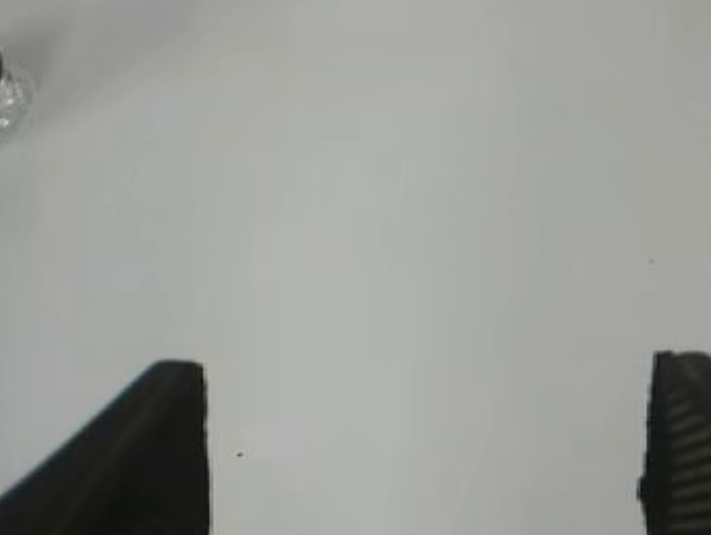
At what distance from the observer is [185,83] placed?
1.565ft

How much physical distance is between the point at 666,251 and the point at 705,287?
0.02 meters

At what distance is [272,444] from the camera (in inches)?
14.78

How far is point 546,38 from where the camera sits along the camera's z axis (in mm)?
481

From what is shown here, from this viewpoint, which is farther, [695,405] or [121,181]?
[121,181]

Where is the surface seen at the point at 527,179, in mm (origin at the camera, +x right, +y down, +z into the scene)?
(74, -38, 435)

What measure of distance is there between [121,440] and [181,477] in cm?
1.2

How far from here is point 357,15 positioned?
1.630ft

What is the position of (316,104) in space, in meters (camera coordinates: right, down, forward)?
(-0.018, -0.075, 0.466)

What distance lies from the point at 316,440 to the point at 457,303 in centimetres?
7.8

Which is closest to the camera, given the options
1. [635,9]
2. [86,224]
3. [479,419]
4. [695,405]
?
[695,405]

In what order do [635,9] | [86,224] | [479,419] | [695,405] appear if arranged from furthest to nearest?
[635,9]
[86,224]
[479,419]
[695,405]

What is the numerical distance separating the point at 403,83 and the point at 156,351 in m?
0.17

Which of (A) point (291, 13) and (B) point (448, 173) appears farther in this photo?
(A) point (291, 13)

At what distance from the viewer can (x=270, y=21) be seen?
0.50 metres

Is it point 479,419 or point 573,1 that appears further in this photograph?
point 573,1

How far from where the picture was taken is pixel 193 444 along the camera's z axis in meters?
0.11

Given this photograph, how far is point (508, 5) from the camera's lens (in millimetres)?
495

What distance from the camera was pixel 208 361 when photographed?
396mm

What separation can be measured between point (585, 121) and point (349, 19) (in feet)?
0.42

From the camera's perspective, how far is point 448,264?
0.41 metres

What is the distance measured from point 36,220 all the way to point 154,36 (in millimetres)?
114

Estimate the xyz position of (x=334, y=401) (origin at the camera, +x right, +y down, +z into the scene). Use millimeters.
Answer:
(-7, 50, 383)
